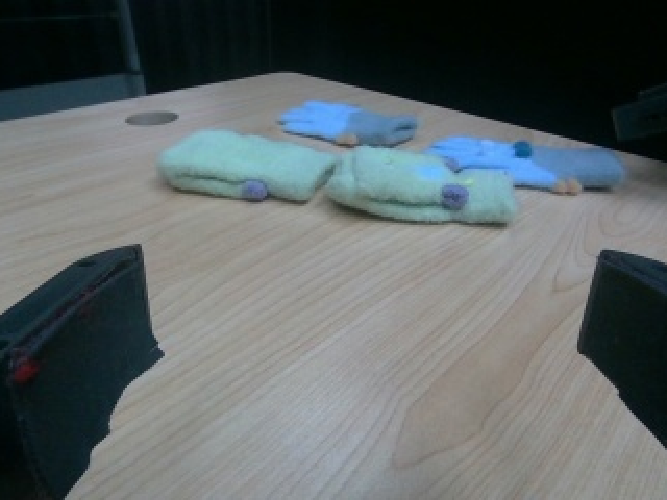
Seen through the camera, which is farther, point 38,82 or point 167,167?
point 38,82

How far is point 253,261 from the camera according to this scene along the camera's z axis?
9.24 inches

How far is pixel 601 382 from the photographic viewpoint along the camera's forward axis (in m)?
0.17

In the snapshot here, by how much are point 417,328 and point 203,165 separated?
0.580ft

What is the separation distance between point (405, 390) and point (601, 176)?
238 mm

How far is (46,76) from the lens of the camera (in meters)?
1.36

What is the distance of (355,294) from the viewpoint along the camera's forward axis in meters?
0.21

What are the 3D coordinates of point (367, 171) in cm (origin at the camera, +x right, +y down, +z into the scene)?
(2.0, -4.7, 27.2)

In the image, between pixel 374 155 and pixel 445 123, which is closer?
pixel 374 155

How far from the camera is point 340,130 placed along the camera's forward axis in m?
0.39

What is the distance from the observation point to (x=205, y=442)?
14.5 cm

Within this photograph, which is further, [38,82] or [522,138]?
[38,82]

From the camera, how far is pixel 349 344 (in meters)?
0.18

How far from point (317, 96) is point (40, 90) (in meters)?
1.27

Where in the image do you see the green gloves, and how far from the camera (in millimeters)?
(246, 169), 291 millimeters

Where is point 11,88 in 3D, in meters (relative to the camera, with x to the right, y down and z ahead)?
(-0.954, -0.478, 1.308)

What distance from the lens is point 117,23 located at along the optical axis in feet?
4.60

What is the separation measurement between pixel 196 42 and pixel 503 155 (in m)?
1.52
